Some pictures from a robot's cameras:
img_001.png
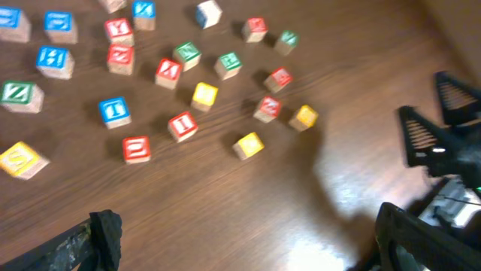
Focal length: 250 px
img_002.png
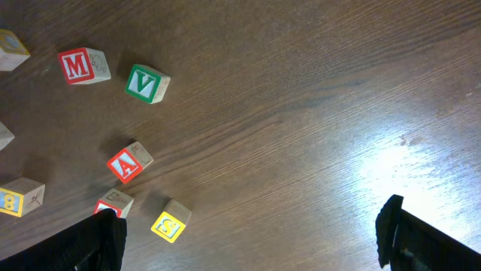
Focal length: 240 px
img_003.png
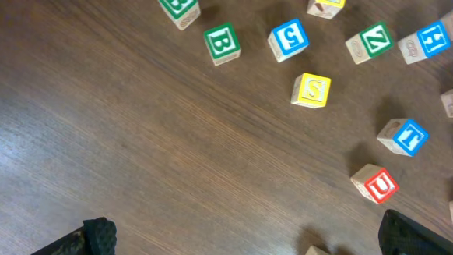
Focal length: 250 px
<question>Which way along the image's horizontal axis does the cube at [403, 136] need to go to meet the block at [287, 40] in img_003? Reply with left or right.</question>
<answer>left</answer>
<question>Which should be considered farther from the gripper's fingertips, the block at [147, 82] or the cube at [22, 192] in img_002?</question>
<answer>the cube</answer>
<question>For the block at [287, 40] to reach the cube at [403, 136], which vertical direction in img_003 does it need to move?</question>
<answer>down</answer>
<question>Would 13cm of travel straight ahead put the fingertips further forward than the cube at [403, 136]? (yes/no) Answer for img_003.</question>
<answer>no</answer>
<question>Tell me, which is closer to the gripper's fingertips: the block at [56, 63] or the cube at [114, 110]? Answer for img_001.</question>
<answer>the cube</answer>
